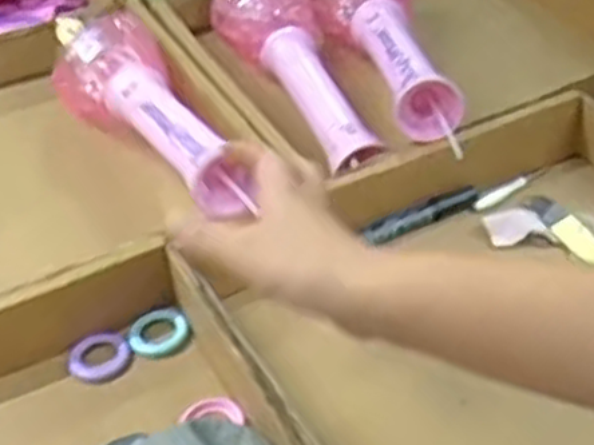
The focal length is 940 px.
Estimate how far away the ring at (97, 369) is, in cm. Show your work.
Edge pixels: (67, 357), (132, 357)
Real size ≈ 4.1 cm
Apparent size = 132 - 67 = 65 px
Distance from the camera = focal length · real size / apparent size = 940 · 4.1 / 65 = 59.3 cm
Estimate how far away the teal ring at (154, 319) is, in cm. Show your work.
Edge pixels: (127, 333), (191, 333)
Real size ≈ 4.2 cm
Apparent size = 191 - 127 = 64 px
Distance from the camera = focal length · real size / apparent size = 940 · 4.2 / 64 = 61.7 cm
